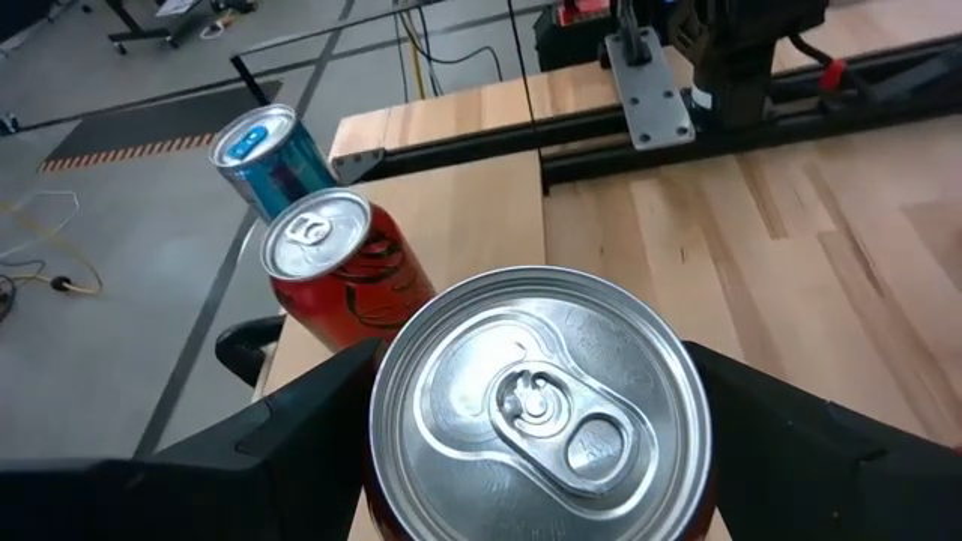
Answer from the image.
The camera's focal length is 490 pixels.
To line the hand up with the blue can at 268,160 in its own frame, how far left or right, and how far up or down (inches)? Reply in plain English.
In gripper coordinates, pointing the fingers straight at the blue can at 268,160 calls for a shift of 4.9in to the left and 1.0in up.
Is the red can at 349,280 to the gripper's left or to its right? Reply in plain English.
From the hand's current position, the red can at 349,280 is to the left.
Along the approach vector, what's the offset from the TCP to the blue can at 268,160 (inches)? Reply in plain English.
Measured along the approach axis, the fingertips are short of the blue can at 268,160 by 6.4in.
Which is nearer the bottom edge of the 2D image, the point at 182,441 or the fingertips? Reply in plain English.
The point at 182,441 is nearer the bottom of the 2D image than the fingertips.
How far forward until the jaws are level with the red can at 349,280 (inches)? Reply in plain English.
The approach-axis offset between the TCP and the red can at 349,280 is 3.9in.
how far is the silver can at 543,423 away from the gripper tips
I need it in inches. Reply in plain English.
The silver can at 543,423 sits 1.3in from the gripper's fingertips.
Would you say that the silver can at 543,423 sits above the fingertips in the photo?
No.
